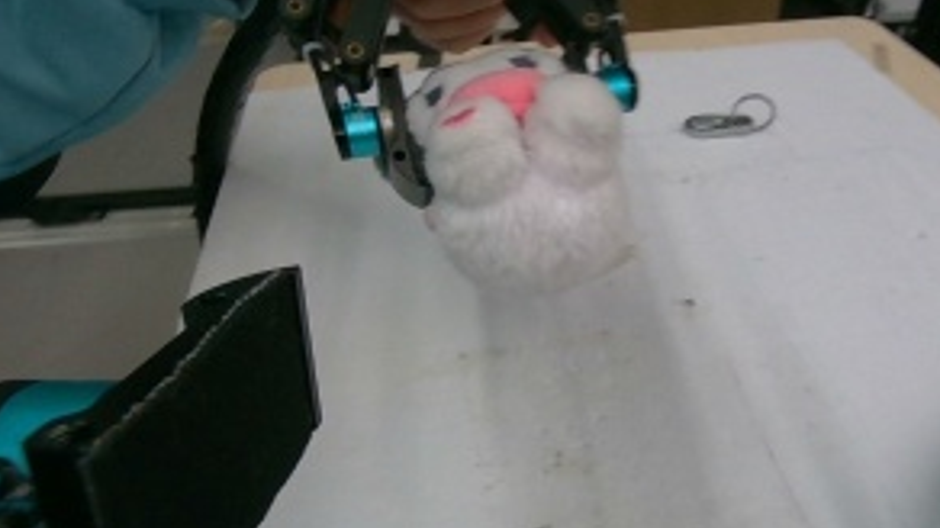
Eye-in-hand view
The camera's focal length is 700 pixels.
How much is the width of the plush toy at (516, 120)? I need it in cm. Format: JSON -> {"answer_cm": 4.2}
